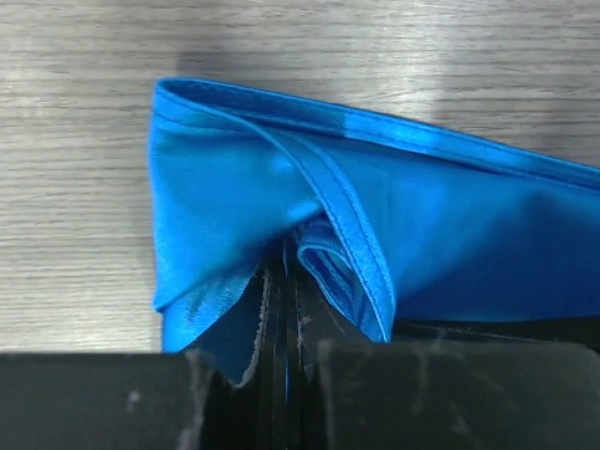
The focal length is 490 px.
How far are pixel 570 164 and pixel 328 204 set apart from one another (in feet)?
0.257

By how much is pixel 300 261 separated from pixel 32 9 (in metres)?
0.091

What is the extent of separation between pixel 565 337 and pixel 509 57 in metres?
0.078

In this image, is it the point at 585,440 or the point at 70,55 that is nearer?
the point at 585,440

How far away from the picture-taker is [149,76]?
0.394 feet

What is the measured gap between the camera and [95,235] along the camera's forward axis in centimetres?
14.3

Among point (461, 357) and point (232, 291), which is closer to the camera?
point (461, 357)

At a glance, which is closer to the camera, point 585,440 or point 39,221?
point 585,440

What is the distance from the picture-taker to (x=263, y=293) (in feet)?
0.374

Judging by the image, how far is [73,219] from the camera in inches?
5.49

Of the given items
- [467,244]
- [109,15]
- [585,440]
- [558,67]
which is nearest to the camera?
[585,440]

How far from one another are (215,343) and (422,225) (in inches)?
3.20

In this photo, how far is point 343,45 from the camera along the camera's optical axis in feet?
0.398

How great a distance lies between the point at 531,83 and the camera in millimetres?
133

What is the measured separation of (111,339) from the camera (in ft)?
0.546

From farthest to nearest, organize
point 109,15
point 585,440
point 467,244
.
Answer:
point 467,244 > point 109,15 > point 585,440

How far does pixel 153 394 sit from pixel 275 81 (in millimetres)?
104

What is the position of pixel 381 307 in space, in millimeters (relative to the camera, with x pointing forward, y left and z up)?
(144, -24, -24)

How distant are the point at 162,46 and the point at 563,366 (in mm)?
111

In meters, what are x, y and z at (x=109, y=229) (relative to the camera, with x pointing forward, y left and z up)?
(0.143, 0.056, -0.001)

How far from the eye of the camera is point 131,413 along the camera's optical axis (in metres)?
0.031

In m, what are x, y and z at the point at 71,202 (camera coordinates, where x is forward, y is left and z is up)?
(0.136, 0.064, 0.007)

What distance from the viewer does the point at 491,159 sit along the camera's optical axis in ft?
0.469
